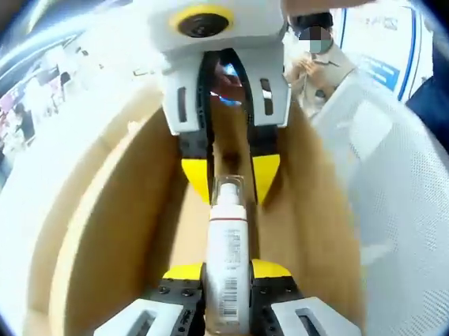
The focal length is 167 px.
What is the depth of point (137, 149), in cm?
12.6
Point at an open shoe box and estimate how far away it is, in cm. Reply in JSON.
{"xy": [110, 237], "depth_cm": 9.2}
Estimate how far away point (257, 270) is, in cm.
8.8
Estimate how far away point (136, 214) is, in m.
0.13
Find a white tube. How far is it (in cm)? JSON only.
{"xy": [228, 260], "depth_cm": 10.0}
